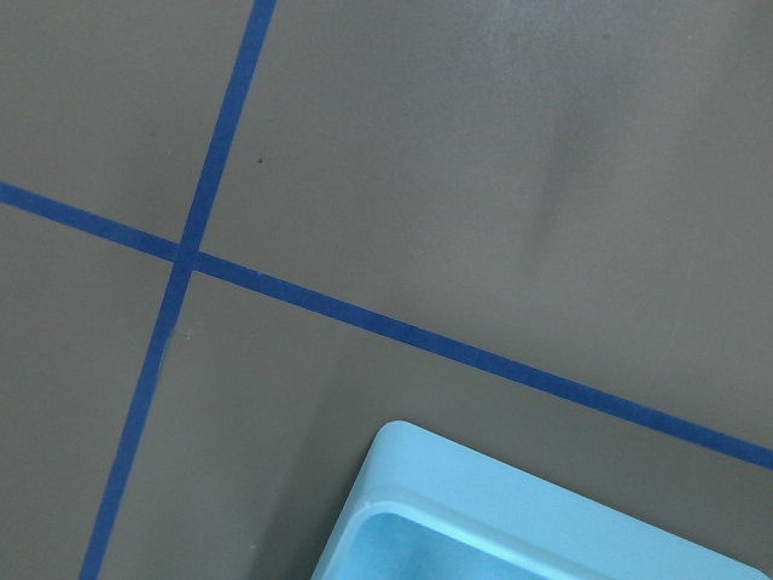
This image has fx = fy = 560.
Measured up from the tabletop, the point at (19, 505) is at 0.0 cm.
